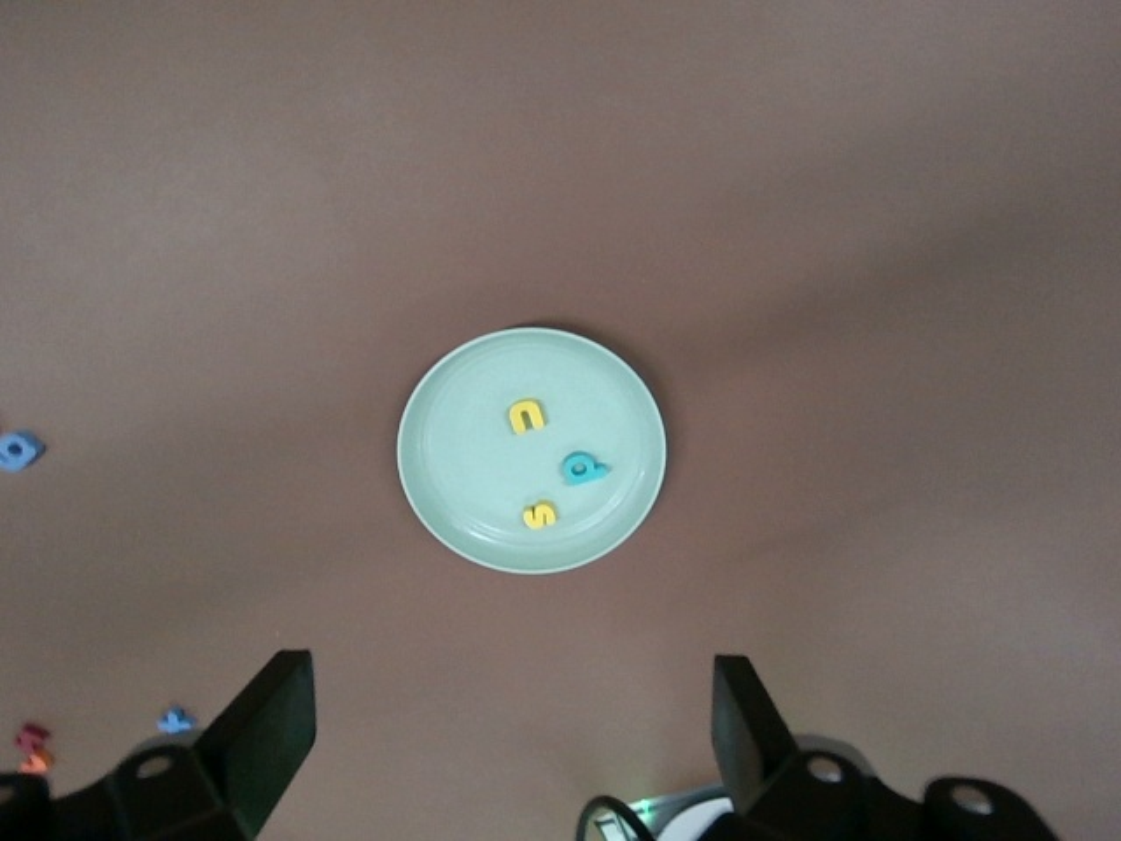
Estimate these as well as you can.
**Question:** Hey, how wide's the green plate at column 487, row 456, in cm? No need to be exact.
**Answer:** about 20 centimeters

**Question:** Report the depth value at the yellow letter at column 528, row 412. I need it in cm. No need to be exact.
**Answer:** about 51 centimeters

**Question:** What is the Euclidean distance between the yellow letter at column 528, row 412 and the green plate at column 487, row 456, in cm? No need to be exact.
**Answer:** about 5 centimeters

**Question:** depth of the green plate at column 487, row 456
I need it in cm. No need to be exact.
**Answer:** about 52 centimeters

